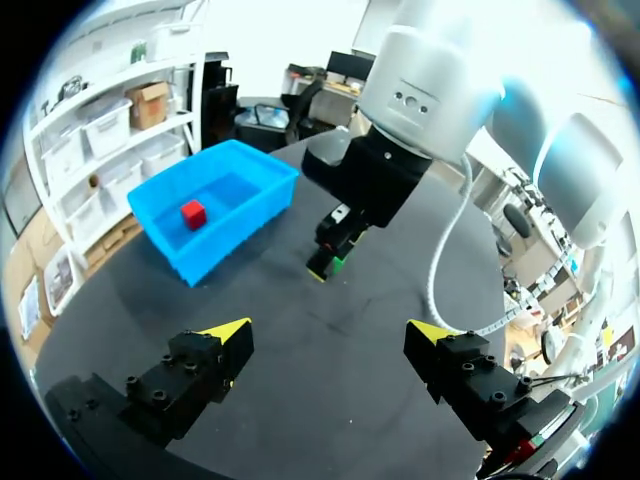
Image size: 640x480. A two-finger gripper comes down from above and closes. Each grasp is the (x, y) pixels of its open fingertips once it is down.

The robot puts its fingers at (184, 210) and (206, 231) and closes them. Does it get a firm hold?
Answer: Yes

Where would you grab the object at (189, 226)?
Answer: [[173, 227], [217, 218]]

